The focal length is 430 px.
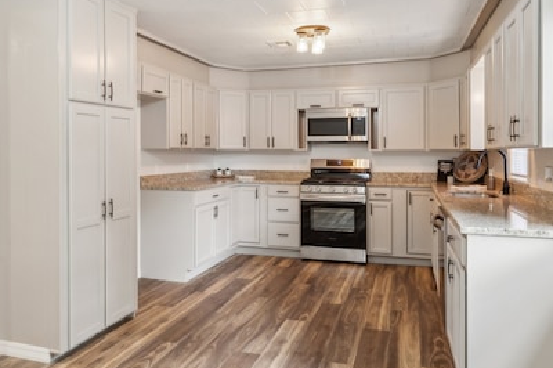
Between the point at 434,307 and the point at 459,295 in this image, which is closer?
the point at 459,295

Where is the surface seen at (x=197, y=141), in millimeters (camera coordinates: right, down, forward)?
(-936, -499, 5024)

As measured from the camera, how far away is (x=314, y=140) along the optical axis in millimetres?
5403

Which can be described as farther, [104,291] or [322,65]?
[322,65]

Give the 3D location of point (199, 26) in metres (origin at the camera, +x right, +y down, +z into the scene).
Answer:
(-0.69, -1.41, 3.82)

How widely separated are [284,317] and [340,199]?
194cm

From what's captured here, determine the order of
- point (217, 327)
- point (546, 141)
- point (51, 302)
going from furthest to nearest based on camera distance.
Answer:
point (217, 327), point (51, 302), point (546, 141)

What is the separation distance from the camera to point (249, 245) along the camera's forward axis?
18.0 feet

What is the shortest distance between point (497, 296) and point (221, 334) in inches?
74.1

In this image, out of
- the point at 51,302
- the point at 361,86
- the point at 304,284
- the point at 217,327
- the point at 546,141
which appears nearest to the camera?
the point at 546,141

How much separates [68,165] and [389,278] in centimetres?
321

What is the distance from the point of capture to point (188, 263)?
4.34 m

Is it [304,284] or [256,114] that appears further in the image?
[256,114]

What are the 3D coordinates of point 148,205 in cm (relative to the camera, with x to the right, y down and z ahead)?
(-132, 22, 442)

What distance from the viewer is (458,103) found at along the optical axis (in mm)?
4739

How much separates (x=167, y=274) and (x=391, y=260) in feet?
8.32

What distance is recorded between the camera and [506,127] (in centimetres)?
242

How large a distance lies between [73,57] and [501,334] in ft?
9.30

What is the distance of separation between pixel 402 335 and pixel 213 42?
321 cm

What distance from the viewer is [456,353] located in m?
2.31

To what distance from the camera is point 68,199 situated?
8.86 ft

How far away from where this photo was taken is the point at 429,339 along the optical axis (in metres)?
2.96

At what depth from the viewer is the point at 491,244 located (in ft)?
6.44
